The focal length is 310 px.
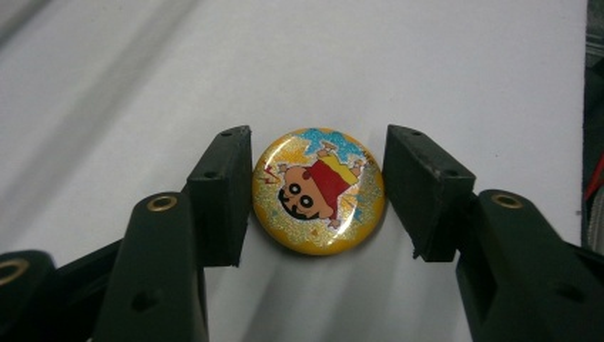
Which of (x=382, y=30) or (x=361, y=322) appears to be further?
(x=382, y=30)

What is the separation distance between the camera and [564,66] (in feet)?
0.415

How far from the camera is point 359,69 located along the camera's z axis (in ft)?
0.419

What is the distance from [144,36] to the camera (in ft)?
0.455

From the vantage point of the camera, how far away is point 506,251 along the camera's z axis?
0.052 m

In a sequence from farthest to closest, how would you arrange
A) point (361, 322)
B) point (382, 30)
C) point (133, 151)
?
1. point (382, 30)
2. point (133, 151)
3. point (361, 322)

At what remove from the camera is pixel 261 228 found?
9.8cm

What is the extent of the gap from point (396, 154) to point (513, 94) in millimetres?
71

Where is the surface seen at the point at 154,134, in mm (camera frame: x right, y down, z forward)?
(-56, -14, 117)

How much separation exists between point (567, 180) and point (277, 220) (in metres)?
0.101

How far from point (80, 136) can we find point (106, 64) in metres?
0.036

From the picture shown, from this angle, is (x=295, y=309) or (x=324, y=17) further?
(x=324, y=17)

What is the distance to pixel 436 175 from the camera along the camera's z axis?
67 millimetres

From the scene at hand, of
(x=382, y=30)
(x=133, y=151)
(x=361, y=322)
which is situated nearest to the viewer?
(x=361, y=322)

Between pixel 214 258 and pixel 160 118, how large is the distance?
0.071m

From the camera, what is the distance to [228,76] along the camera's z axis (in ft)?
0.418

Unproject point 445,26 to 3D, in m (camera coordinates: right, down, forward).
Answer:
(0.065, -0.065, 0.137)

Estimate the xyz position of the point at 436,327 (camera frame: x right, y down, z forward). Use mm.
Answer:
(39, 45, 88)

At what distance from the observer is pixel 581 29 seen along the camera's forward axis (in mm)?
135

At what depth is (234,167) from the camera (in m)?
0.074

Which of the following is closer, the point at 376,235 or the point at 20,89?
the point at 376,235

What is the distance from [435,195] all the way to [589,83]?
0.112 m
